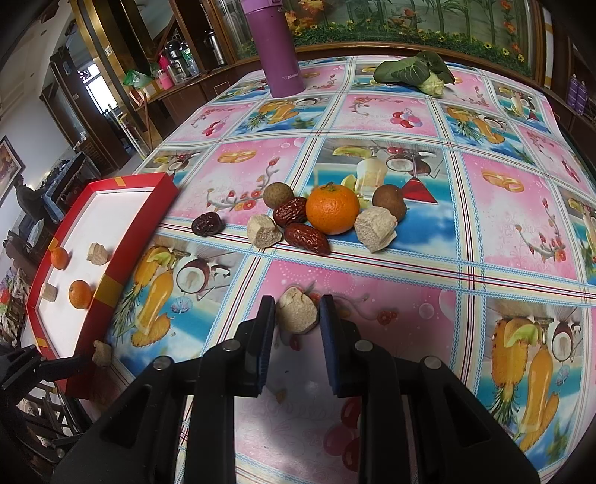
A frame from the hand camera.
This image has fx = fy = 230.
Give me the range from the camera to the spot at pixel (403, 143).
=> ~196 mm.
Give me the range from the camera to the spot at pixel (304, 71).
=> ~390 mm.
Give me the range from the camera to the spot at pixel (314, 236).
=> ~144 mm.
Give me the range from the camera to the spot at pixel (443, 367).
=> ~60 mm.
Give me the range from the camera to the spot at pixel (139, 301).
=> ~164 mm.
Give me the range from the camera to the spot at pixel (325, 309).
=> ~106 mm.
